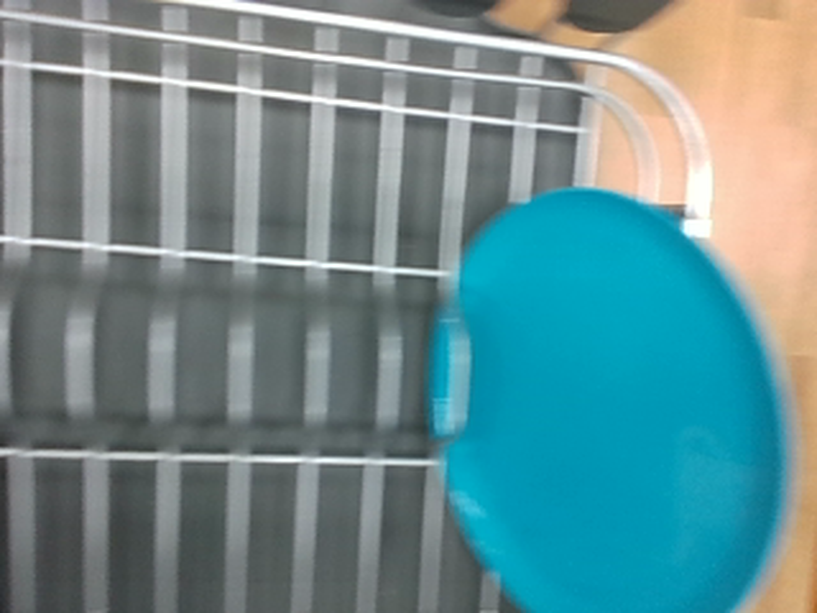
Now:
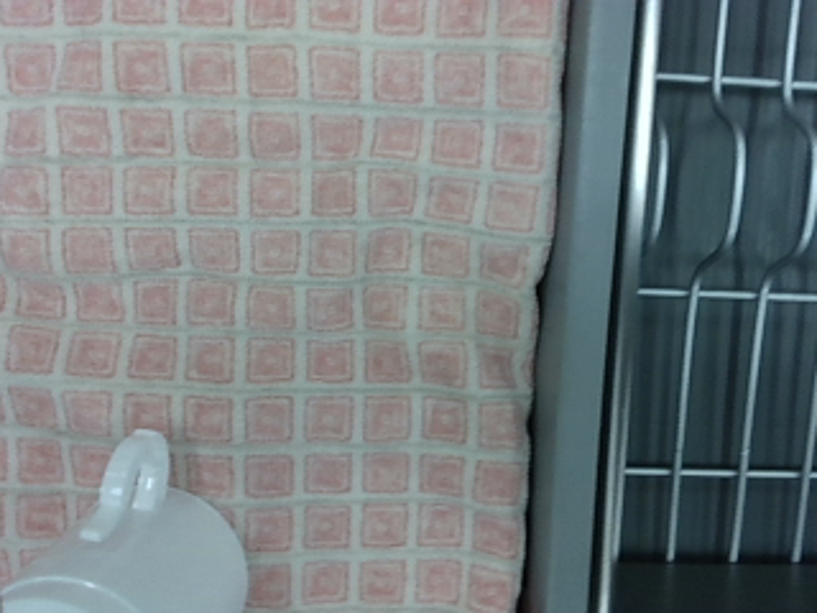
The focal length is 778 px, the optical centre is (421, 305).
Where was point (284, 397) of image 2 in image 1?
out of view
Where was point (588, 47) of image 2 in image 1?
out of view
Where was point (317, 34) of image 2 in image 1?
out of view
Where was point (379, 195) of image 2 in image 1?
out of view
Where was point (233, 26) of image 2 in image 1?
out of view
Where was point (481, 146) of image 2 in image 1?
out of view
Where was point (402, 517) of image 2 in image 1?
out of view
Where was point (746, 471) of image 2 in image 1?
out of view
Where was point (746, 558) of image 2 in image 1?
out of view
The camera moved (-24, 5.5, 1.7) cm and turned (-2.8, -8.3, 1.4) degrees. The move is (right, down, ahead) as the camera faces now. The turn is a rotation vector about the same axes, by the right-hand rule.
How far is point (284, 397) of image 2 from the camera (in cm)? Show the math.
Match in image 1: out of view, so can't triangulate
Depth by eye ≈ 29.4 cm
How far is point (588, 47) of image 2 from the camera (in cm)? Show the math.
Match in image 1: out of view, so can't triangulate
Depth by eye ≈ 25.8 cm
